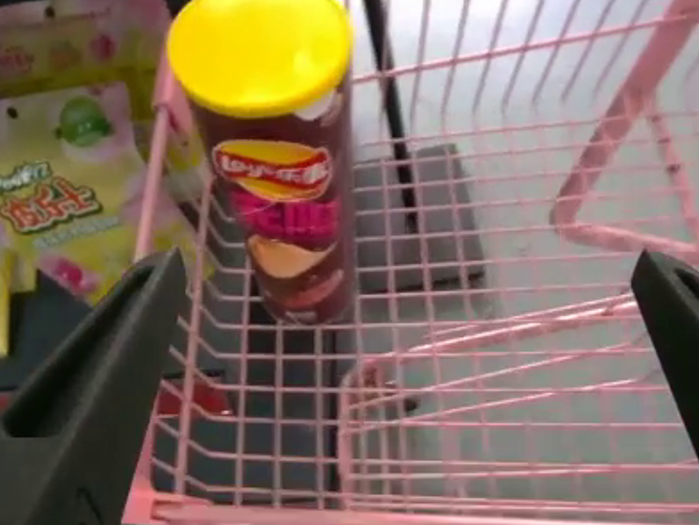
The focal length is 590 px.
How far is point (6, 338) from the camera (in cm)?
54.0
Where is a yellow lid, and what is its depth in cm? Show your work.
Position in the image: (259, 43)
Edge pixels: (166, 45), (350, 45)
Span in the image = 350 - 166 = 184 px
Actual span ~ 6.9 cm
Depth = focal length * actual span / span in the image = 590 * 6.9 / 184 = 22.1 cm
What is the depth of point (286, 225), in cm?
28.9
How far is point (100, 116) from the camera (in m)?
0.399
